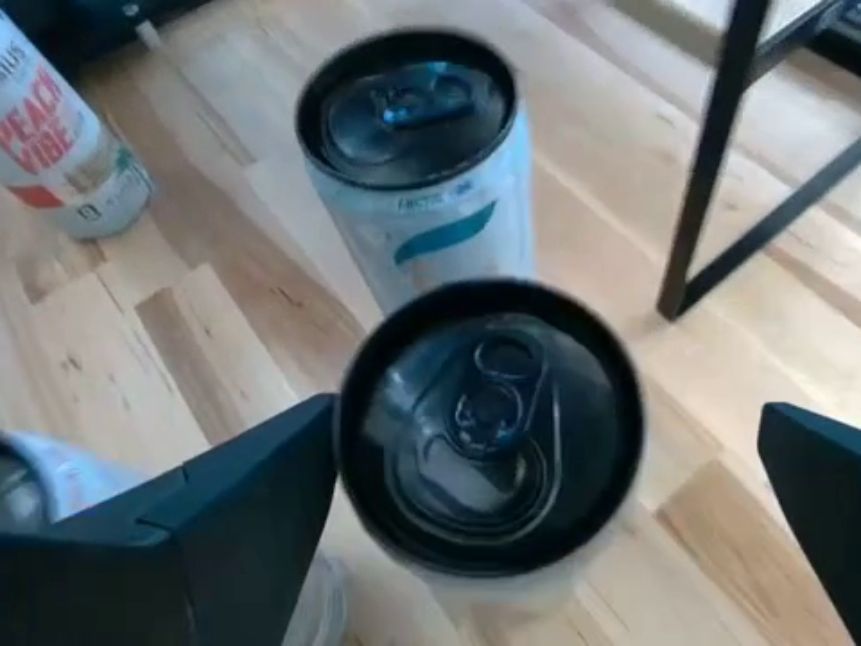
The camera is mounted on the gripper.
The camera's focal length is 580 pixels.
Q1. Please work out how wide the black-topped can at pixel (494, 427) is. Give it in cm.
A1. 5.2

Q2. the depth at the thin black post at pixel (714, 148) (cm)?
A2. 18.2

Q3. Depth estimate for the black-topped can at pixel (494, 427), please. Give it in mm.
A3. 99

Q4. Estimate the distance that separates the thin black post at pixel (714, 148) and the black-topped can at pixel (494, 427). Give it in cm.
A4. 12.9

